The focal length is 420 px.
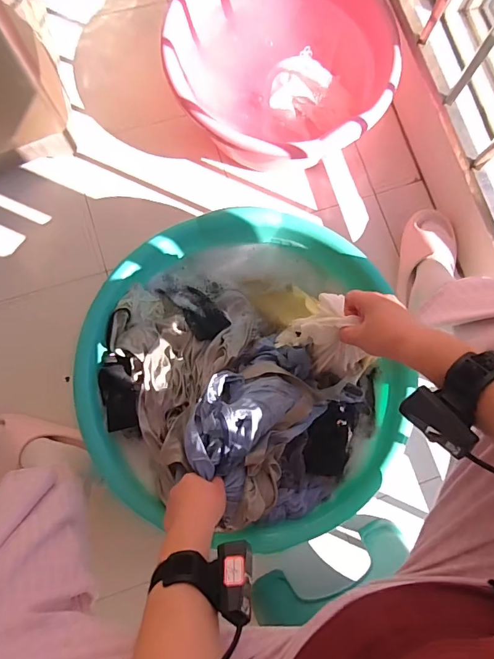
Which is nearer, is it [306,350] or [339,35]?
[306,350]

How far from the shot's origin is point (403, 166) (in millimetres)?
928

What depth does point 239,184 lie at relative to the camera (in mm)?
910

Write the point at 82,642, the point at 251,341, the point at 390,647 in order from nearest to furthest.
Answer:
the point at 390,647, the point at 82,642, the point at 251,341

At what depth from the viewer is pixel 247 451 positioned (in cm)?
57.2

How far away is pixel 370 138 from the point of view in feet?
3.050

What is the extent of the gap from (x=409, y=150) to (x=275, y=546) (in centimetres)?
84.7

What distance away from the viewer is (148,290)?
2.376ft

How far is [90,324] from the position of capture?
0.669 meters

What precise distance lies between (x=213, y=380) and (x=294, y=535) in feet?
0.868

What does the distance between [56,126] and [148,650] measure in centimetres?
85.2

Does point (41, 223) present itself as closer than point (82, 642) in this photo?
No

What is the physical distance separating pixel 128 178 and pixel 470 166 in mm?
673

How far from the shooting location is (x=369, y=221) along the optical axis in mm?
913

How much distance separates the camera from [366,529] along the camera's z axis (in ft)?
2.540

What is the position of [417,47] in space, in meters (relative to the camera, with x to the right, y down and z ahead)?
(0.310, -0.508, 0.764)

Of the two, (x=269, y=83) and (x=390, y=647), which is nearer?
(x=390, y=647)

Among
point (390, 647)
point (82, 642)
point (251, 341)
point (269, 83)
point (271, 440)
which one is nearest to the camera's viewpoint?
point (390, 647)

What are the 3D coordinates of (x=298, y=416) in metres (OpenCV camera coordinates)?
(0.077, 0.130, 0.611)

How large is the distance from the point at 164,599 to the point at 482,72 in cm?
96.8

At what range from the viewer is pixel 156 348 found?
2.169 feet

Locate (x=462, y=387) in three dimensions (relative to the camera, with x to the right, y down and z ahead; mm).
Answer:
(199, 54, 376)

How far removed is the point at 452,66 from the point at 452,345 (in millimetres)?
678
